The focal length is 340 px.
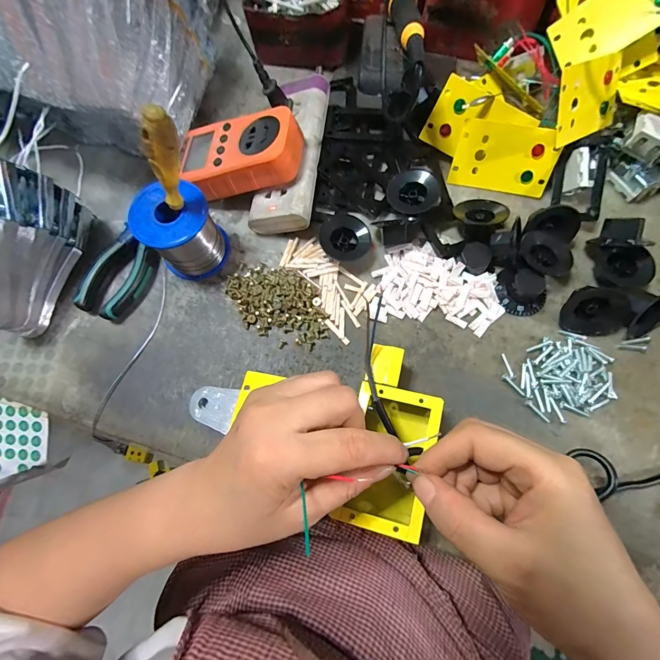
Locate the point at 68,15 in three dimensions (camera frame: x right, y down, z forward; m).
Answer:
(-0.193, -0.232, 0.248)

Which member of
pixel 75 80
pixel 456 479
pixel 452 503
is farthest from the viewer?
pixel 75 80

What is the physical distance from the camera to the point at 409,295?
0.314 meters

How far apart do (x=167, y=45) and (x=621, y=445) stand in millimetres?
533

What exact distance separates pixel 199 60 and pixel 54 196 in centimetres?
21.4

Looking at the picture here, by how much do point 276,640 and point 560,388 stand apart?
0.944 feet

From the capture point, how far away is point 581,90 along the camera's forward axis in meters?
0.291

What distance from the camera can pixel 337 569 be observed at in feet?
1.117

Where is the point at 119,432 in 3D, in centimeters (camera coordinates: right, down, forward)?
(-18.1, 8.8, 29.0)

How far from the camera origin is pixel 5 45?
24.3 cm

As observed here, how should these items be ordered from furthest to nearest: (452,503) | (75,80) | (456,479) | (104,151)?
1. (104,151)
2. (75,80)
3. (456,479)
4. (452,503)

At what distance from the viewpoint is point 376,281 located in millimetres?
324

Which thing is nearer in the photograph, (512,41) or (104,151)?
(512,41)

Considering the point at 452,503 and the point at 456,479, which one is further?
the point at 456,479

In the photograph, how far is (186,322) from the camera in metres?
0.318

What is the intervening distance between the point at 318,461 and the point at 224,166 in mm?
271

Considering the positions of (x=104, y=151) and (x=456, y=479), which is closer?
(x=456, y=479)

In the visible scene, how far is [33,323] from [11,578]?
0.197 meters

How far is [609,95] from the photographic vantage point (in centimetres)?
31.4

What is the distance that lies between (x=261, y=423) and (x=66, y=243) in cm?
28.0

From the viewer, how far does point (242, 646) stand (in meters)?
0.215

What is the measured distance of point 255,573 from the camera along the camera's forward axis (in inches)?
13.21

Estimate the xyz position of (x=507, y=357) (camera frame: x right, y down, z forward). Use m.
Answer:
(0.158, 0.025, 0.300)
